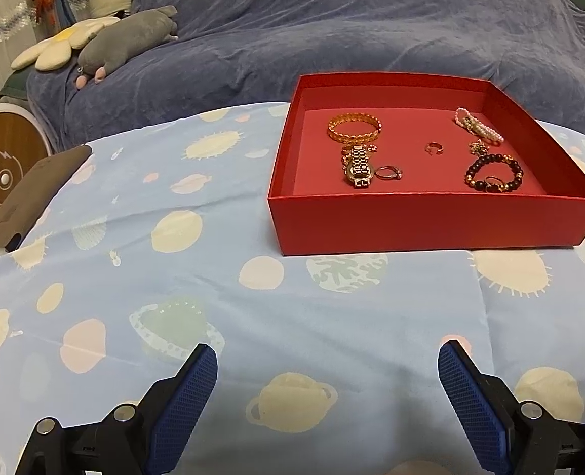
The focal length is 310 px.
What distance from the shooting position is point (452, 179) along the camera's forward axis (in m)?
0.245

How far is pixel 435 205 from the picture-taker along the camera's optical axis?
16.6 centimetres

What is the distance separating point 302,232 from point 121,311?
0.452 ft

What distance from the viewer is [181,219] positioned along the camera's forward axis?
0.249 meters

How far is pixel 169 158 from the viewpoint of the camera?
328 mm

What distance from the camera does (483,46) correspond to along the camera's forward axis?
26.23 inches

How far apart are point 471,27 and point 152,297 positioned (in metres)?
1.184

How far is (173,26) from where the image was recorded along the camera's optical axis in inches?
40.23

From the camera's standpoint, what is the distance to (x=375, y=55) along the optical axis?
672mm

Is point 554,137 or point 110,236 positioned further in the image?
point 554,137

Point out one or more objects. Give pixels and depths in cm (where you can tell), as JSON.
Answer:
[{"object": "dark flat case", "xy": [31, 198]}, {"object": "blue-covered sofa", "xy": [353, 26], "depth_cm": 76.5}, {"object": "gold chain bracelet", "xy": [354, 128]}, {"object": "stone", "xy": [389, 172], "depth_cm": 25.9}, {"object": "small gold ring", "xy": [434, 147]}, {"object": "dark bead bracelet", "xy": [493, 172]}]

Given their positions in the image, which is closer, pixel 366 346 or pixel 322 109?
pixel 366 346

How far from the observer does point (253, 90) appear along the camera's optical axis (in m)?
0.761

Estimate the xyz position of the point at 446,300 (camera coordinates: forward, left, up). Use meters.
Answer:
(0.168, -0.091, -0.037)

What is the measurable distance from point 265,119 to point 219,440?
1.102 feet

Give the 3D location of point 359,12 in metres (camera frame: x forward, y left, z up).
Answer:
(0.862, -0.201, 0.784)

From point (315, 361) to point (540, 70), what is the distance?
0.972 meters

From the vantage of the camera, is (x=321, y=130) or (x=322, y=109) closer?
(x=321, y=130)
